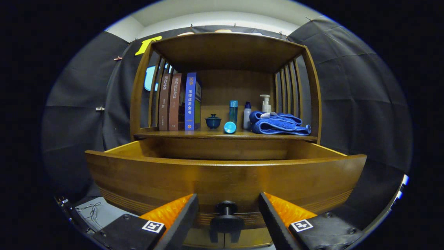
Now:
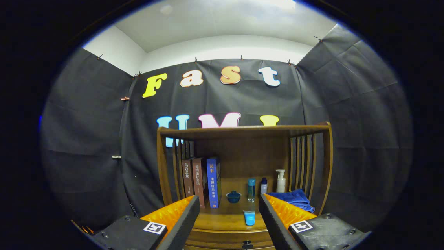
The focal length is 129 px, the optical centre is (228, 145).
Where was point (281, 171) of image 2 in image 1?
[266, 96]
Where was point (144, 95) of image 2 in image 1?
[136, 53]
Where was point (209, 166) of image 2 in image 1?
[189, 79]
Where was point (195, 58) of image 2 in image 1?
[191, 24]
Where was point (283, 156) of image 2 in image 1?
[268, 89]
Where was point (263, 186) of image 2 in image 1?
[247, 110]
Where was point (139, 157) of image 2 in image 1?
[122, 107]
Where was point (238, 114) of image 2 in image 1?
hidden
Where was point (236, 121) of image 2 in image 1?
hidden
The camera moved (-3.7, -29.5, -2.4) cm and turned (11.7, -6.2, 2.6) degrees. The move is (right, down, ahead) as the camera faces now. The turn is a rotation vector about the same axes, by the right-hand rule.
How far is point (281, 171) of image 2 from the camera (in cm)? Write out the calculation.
Same point in image 1: (266, 96)
Lens distortion: too large to triangulate
Depth ≈ 57.4 cm
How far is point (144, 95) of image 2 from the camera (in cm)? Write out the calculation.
Same point in image 1: (136, 53)
Lens distortion: too large to triangulate
Depth ≈ 104.2 cm
